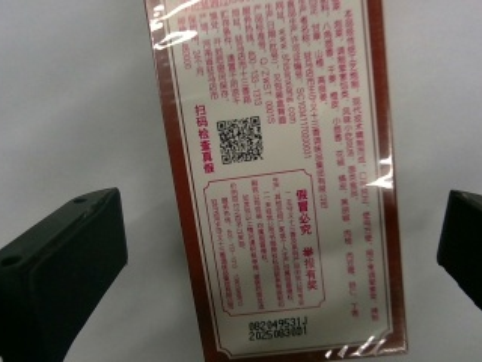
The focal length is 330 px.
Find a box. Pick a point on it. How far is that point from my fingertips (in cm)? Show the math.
Where the fingertips would meet: pixel (278, 202), depth ≈ 11.4 cm
Box: pixel (270, 151), depth ≈ 8.6 cm
Ahead = object depth - fingertip depth = 8.6 - 11.4 = -2.8 cm
Right of the fingertips ≈ -0.4 cm
Down from the fingertips ≈ -1.5 cm
Distance = √(ahead² + right² + down²) = √((-2.8)² + (-0.4)² + (-1.5)²) = 3.2 cm
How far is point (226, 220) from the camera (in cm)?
8.8
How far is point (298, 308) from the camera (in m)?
0.09
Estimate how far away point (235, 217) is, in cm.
8.8
